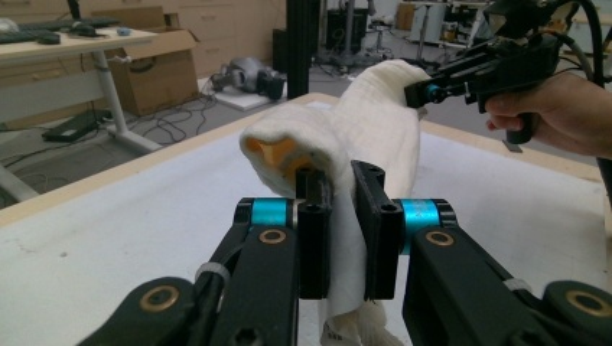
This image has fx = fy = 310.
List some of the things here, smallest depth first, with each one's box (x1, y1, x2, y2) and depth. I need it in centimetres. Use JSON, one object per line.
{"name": "white desk", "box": [0, 115, 606, 346], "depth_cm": 30.3}
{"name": "computer mouse", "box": [36, 32, 61, 45], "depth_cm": 121.2}
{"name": "computer mouse", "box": [69, 25, 98, 37], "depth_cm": 137.4}
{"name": "white desk", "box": [0, 29, 160, 200], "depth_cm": 146.5}
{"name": "black keyboard", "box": [17, 16, 120, 32], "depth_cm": 151.3}
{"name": "cardboard box", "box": [92, 7, 199, 115], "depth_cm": 227.6}

